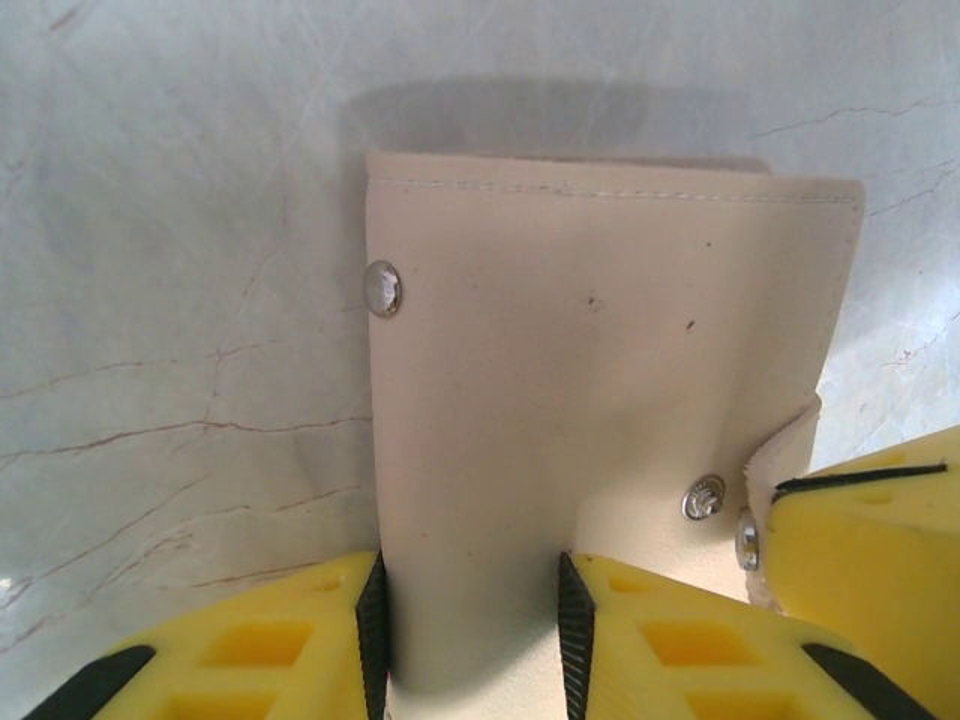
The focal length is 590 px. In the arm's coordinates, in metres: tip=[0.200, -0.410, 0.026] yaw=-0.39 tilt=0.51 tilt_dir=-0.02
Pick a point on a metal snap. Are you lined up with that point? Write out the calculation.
Metal snap: at (384, 287)
Spot straight below the gripper: (476, 584)
Gap right in the picture ≈ -0.014 m
Gap up in the picture ≈ 0.048 m
Picture right, in the arm's axes = (cos(yaw), sin(yaw)) = (cos(-0.39), sin(-0.39)) = (0.925, -0.380)
Picture up, in the arm's axes = (-sin(yaw), cos(yaw)) = (0.380, 0.925)
Move = gap right × picture right + gap up × picture up = -0.014 × (0.925, -0.380) + 0.048 × (0.380, 0.925) = (0.005, 0.050) m
New position = tip + move = (0.200, -0.410) + (0.005, 0.050) = (0.205, -0.360) m
Length of the move = √(0.005² + 0.050²) = 0.050 m
Lined up (within 0.02 m)? 0.050 ≥ 0.02, so no
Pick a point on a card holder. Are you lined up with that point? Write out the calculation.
Card holder: at (599, 389)
Spot straight below the gripper: (476, 584)
Gap right in the picture ≈ 0.012 m
Gap up in the picture ≈ 0.034 m
Picture right, in the arm's axes = (cos(yaw), sin(yaw)) = (cos(-0.39), sin(-0.39)) = (0.925, -0.380)
Picture up, in the arm's axes = (-sin(yaw), cos(yaw)) = (0.380, 0.925)
Move = gap right × picture right + gap up × picture up = 0.012 × (0.925, -0.380) + 0.034 × (0.380, 0.925) = (0.024, 0.027) m
New position = tip + move = (0.200, -0.410) + (0.024, 0.027) = (0.224, -0.383) m
Length of the move = √(0.024² + 0.027²) = 0.036 m
Lined up (within 0.02 m)? 0.036 ≥ 0.02, so no
